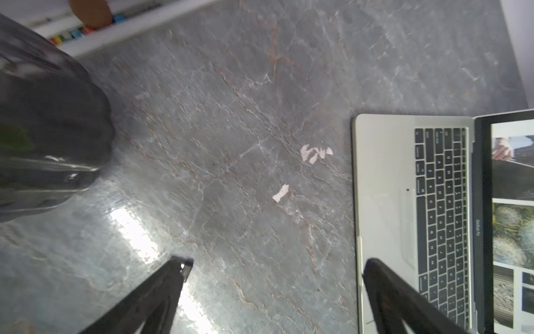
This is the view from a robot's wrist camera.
Determine if the laptop is positioned left of the end effector. Answer yes or no.
No.
how much further forward from fingertips to the laptop
Measure in centimeters.
About 13 centimetres.
